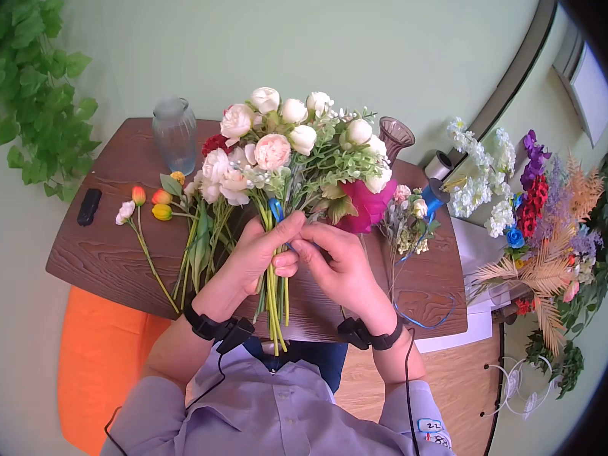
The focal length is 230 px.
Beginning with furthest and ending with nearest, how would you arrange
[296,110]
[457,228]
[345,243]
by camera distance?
[457,228]
[345,243]
[296,110]

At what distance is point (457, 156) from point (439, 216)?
0.999ft

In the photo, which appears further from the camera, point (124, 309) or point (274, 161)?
point (124, 309)

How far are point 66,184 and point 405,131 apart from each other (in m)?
1.02

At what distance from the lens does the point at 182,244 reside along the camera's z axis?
0.44 meters

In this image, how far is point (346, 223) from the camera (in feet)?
1.15

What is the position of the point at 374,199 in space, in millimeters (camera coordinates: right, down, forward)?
(92, -37, 293)

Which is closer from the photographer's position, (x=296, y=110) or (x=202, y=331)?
(x=296, y=110)

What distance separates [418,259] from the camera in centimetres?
58.0

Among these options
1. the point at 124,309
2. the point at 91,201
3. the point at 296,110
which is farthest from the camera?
the point at 124,309

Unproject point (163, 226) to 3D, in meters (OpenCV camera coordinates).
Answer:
(-0.311, -0.002, 0.452)

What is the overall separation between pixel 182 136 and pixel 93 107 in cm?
39.5

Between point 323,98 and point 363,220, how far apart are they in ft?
0.58

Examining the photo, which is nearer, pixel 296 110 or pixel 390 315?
pixel 296 110

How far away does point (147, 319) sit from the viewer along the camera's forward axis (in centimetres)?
64.8

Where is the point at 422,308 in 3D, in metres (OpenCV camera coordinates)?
(0.309, 0.205, 0.520)

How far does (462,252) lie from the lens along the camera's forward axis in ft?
2.92

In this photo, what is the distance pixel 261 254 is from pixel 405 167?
0.75 m

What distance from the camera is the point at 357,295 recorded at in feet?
0.90

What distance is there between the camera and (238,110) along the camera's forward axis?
0.619 feet

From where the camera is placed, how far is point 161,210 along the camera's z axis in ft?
1.44

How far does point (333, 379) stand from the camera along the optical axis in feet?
1.77

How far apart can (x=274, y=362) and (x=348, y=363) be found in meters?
0.81
